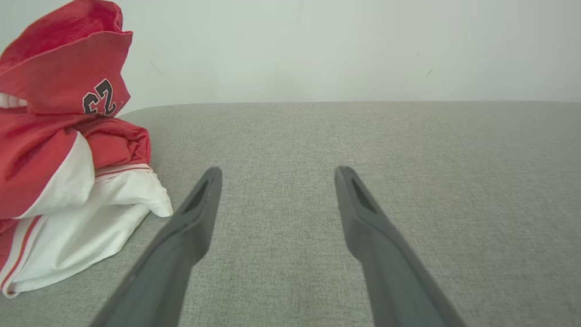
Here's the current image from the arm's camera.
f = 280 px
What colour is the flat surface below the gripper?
The surface is grey.
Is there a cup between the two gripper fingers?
No, there isn't.
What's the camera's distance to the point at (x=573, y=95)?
61.9 centimeters
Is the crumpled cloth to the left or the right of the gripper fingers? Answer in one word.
Left
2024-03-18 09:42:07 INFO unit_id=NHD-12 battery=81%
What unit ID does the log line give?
NHD-12
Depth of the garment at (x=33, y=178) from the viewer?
16.3 centimeters
